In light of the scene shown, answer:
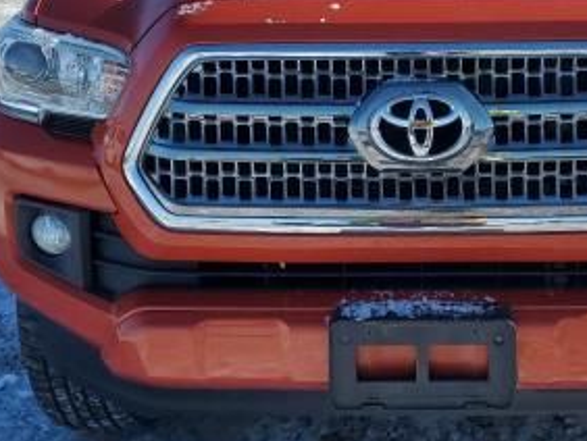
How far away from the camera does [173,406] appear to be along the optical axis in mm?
2403

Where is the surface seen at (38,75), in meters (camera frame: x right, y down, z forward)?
(-0.56, -0.32, 2.40)

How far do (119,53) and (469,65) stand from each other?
0.74m

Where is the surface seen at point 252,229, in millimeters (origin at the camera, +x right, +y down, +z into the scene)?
(-80, 18, 2145)

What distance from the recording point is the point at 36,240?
2449 millimetres

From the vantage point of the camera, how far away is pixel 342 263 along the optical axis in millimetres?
2178

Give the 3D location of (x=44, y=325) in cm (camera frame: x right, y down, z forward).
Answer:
(-57, 24, 252)

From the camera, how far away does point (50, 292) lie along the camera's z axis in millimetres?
2419

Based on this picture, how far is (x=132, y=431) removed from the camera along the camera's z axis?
119 inches

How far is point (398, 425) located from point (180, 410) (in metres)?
0.82

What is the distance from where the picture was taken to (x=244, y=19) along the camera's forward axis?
6.89 feet

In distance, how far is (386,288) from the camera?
86.4 inches

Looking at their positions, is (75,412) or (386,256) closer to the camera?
(386,256)

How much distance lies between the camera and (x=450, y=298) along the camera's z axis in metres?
2.14

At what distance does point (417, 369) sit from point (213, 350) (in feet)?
1.37

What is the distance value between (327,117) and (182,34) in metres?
0.34

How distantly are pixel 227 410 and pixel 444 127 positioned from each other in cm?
81

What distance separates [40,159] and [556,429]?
5.20 feet

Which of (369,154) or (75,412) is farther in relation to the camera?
(75,412)

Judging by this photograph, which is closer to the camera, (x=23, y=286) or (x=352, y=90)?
(x=352, y=90)

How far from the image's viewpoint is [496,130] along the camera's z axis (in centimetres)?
206
